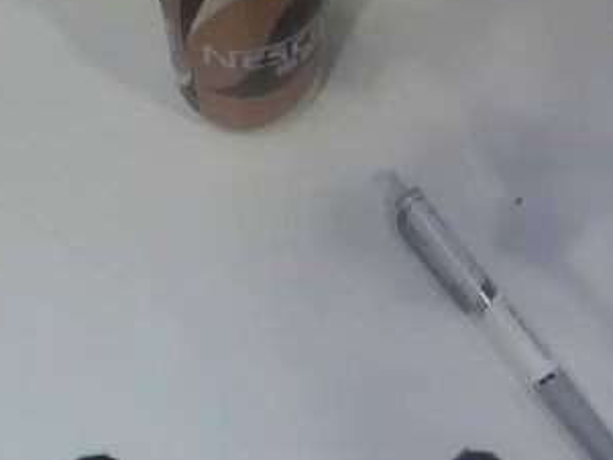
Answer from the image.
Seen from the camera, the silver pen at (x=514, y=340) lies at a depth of 35.8 centimetres.
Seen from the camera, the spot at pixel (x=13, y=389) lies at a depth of 35.4 centimetres.
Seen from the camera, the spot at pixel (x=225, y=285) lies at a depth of 36.9 centimetres.
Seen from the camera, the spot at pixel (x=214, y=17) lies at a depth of 31.2 centimetres.
